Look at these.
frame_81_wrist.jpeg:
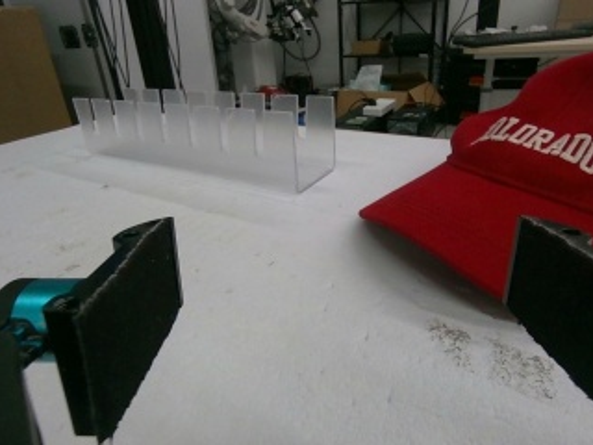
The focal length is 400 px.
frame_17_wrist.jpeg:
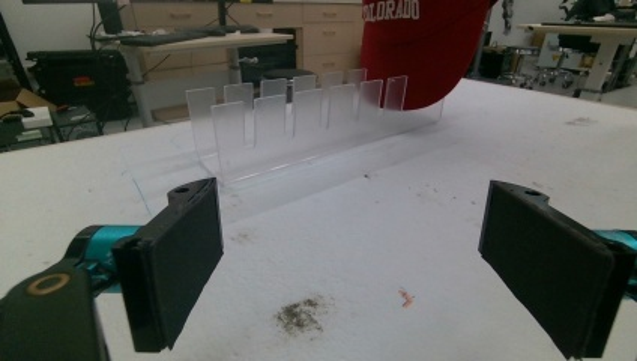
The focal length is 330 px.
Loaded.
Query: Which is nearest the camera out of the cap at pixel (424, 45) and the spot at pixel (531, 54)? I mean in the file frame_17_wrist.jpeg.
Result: The cap at pixel (424, 45)
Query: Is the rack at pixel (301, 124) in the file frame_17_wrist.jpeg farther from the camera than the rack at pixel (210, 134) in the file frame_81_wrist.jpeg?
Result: No
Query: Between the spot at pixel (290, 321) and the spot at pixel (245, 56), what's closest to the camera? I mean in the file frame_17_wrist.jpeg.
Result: The spot at pixel (290, 321)
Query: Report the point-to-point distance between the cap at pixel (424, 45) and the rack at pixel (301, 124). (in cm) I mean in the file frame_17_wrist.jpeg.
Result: 16.8 cm
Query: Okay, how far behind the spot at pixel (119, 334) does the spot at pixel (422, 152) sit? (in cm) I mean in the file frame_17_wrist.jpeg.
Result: 19.0 cm
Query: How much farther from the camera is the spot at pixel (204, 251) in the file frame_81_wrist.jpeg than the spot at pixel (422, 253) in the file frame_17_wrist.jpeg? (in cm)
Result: 5.7 cm
